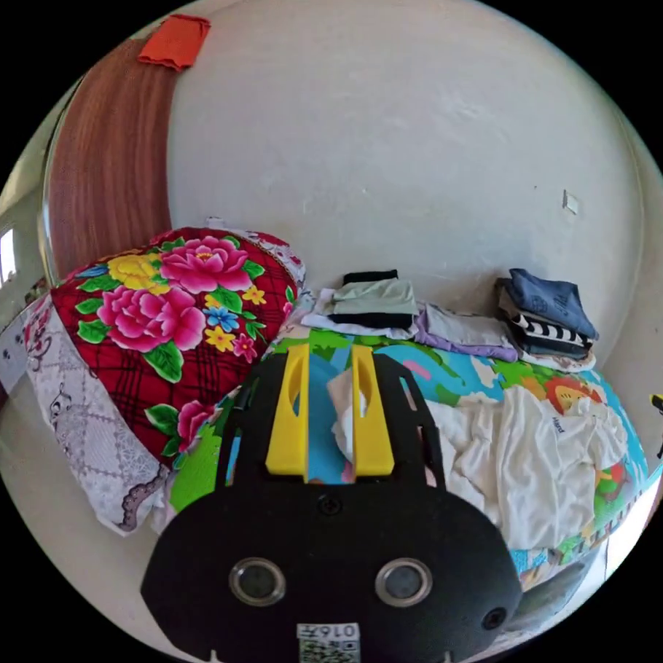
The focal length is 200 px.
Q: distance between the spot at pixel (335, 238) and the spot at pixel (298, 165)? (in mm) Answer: From the spot at pixel (335, 238) to the spot at pixel (298, 165) it is 437 mm.
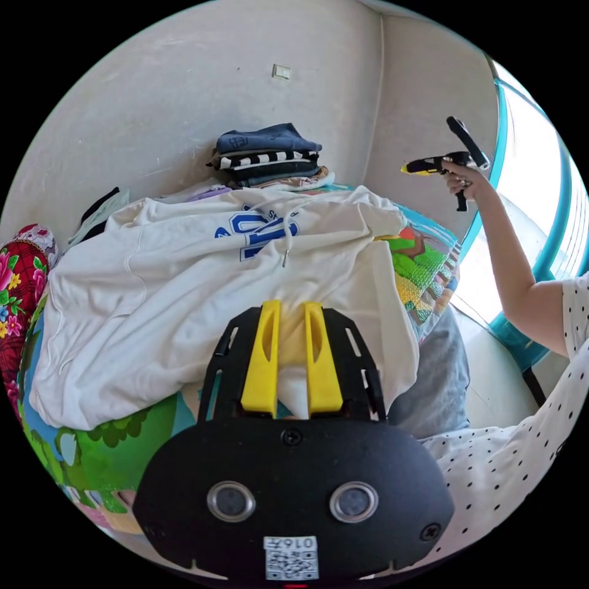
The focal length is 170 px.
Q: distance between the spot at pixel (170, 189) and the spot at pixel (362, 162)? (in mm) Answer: From the spot at pixel (170, 189) to the spot at pixel (362, 162) it is 1809 mm.
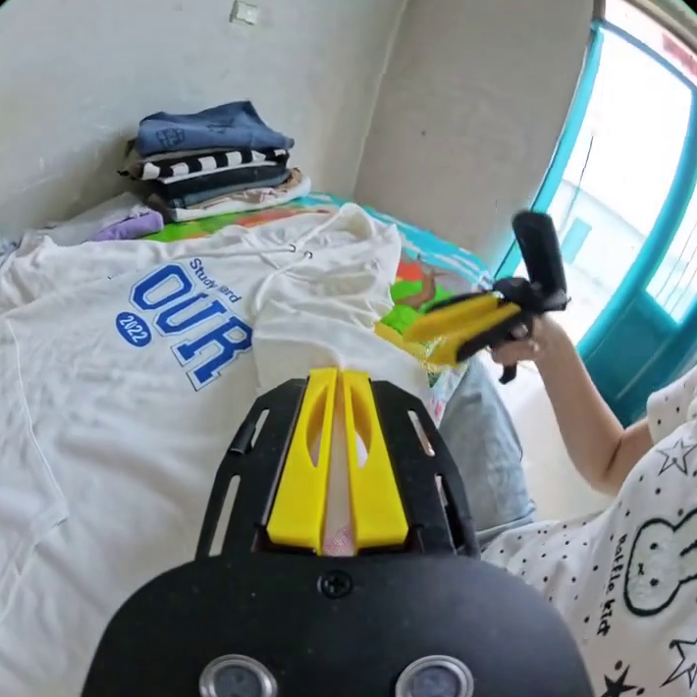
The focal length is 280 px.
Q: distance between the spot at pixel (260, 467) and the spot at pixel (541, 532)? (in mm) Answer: From the spot at pixel (260, 467) to the spot at pixel (541, 532) it is 502 mm.
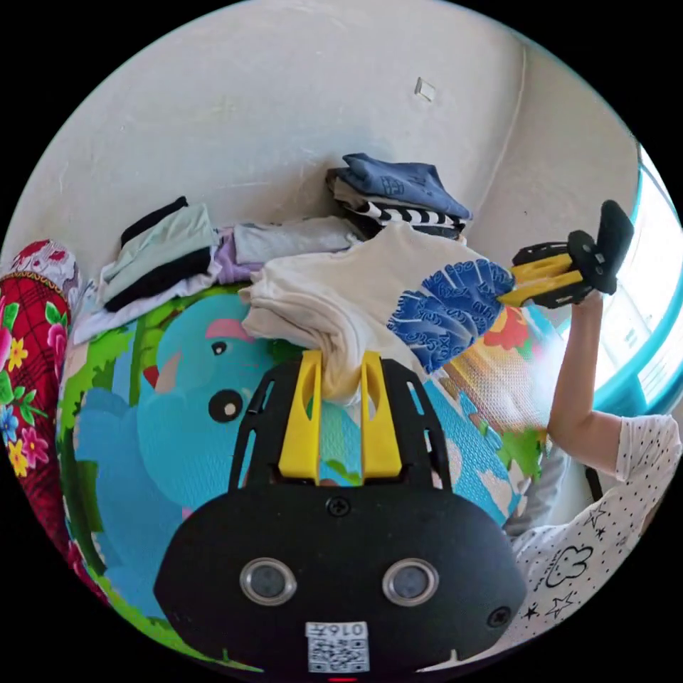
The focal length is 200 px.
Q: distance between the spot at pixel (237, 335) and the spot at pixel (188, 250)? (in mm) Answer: From the spot at pixel (237, 335) to the spot at pixel (188, 250) it is 289 mm.
